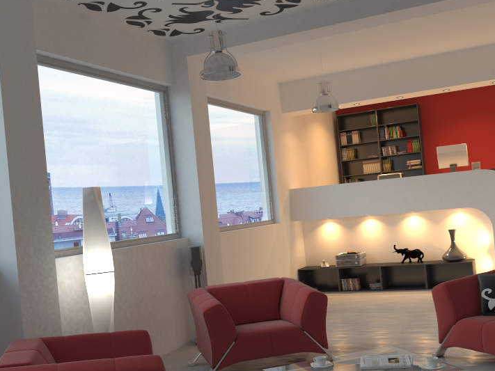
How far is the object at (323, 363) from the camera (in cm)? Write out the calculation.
Opposite edges: (310, 363), (333, 363)
True span: about 16.4 cm
Span in the image = 333 - 310 = 23 px
Focal length: about 620 px
Depth = focal length * true span / span in the image = 620 * 16.4 / 23 = 442.1 cm
